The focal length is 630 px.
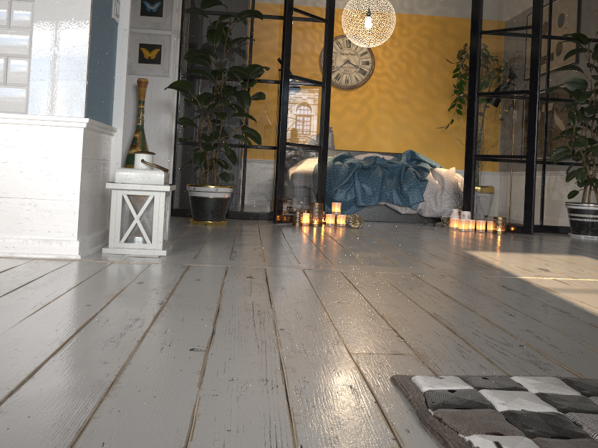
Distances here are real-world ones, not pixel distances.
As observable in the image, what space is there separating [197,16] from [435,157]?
13.5ft

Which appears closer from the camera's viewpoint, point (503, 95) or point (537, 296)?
point (537, 296)

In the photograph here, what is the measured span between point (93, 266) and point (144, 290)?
1.79 feet

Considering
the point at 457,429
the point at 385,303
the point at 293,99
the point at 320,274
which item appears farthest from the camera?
the point at 293,99

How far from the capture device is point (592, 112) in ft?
16.7

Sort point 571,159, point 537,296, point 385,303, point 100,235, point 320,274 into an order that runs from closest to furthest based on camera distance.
point 385,303
point 537,296
point 320,274
point 100,235
point 571,159

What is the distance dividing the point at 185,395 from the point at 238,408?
110 mm

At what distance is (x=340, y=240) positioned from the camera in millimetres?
4045

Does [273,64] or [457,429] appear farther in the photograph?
[273,64]

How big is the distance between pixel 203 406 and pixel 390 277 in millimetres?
1644

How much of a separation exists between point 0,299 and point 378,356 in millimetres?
1109

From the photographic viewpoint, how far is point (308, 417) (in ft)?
3.51

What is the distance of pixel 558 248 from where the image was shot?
14.0 ft

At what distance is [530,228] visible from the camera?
5300mm

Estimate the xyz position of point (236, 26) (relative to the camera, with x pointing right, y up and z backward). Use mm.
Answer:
(-546, 1727, -5408)

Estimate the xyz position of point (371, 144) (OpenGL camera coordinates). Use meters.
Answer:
(0.95, 1.04, -8.25)

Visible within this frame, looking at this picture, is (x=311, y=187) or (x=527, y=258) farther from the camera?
(x=311, y=187)

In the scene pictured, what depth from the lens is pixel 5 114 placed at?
8.60 feet

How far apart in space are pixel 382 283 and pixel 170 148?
334 centimetres

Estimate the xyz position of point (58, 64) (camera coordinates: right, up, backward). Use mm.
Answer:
(-1012, 669, -2624)

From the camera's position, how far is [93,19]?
270cm

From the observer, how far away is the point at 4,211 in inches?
105

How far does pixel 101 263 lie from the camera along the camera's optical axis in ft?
8.65
